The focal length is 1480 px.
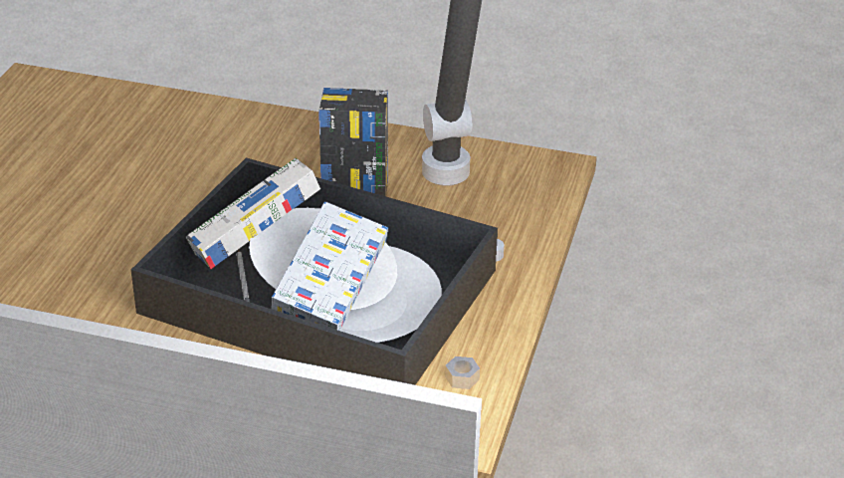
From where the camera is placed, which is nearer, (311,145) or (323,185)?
(323,185)

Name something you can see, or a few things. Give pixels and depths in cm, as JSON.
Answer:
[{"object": "nut", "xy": [460, 367], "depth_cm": 191.2}, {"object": "box", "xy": [329, 267], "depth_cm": 193.4}]

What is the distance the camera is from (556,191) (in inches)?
88.69

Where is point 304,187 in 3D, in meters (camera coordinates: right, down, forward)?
(-0.161, -0.070, 2.032)

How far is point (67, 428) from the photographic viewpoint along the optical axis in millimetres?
1710

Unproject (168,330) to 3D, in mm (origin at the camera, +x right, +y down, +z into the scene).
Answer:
(-337, 121, 1976)

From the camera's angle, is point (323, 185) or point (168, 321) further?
point (323, 185)

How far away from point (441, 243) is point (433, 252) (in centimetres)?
2.3

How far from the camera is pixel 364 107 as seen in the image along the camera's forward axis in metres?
2.129

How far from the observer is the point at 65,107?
2427mm

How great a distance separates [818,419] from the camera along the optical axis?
2826 mm

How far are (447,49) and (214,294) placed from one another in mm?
488

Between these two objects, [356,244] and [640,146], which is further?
[640,146]

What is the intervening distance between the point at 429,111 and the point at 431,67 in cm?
170.3

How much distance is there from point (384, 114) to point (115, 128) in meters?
0.507

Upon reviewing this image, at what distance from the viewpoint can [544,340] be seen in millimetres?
3003

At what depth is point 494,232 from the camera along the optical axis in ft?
6.686

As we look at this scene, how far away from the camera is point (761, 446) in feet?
9.072
